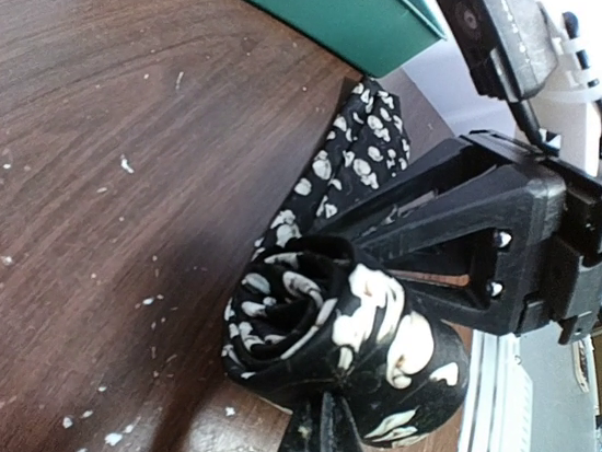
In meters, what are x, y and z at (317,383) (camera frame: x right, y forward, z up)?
(0.004, 0.083, -0.038)

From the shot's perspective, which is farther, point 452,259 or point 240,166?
point 240,166

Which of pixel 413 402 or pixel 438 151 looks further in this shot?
pixel 438 151

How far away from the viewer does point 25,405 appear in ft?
0.262

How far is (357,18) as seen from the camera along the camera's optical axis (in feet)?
0.873

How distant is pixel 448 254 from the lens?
150 millimetres

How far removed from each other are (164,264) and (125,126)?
63 millimetres

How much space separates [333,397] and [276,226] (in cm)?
10.0

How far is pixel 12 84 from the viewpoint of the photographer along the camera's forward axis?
0.112 meters

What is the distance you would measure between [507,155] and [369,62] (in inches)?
8.87

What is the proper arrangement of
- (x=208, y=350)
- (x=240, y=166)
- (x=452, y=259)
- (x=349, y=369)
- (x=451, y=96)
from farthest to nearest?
(x=451, y=96), (x=240, y=166), (x=452, y=259), (x=208, y=350), (x=349, y=369)

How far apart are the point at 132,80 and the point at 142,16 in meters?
0.055

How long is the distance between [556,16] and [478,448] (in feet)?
0.854

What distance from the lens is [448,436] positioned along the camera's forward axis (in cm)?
19.3

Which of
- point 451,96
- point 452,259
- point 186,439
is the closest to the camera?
point 186,439

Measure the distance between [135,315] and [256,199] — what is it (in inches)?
3.25

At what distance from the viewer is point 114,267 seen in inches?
4.67

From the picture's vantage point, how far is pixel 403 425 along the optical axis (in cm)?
9.0

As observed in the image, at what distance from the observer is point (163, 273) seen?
0.130 metres

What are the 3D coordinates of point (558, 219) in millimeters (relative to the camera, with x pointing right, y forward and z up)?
(89, 106, 2)

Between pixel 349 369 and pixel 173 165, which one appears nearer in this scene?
pixel 349 369

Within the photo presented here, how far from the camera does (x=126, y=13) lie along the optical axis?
16.8 cm

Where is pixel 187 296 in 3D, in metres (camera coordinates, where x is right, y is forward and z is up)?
(-0.043, 0.133, -0.026)
